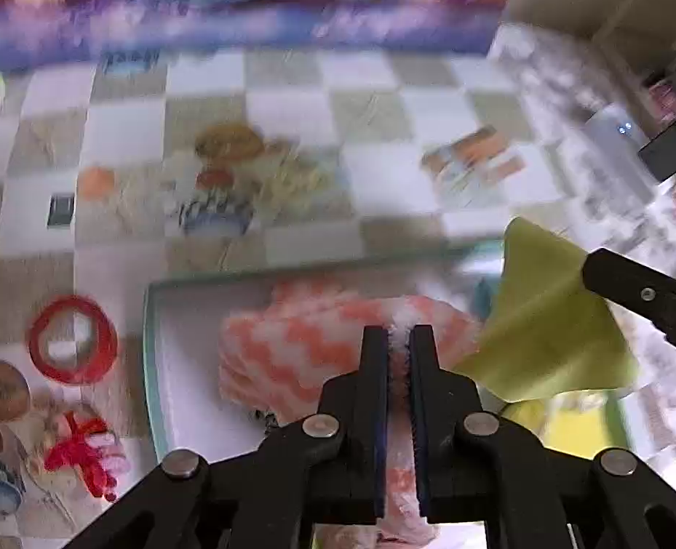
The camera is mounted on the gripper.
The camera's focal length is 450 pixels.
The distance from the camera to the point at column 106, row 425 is 23.3 cm.
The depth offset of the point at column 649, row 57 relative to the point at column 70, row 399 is 34.2 cm.
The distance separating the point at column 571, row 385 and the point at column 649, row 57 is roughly 73.0 cm.
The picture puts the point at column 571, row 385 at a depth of 18.0 cm.
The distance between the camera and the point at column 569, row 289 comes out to 18.0 cm.
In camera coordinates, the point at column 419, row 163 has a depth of 34.7 cm.
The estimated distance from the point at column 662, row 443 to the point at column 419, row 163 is 32.9 cm.
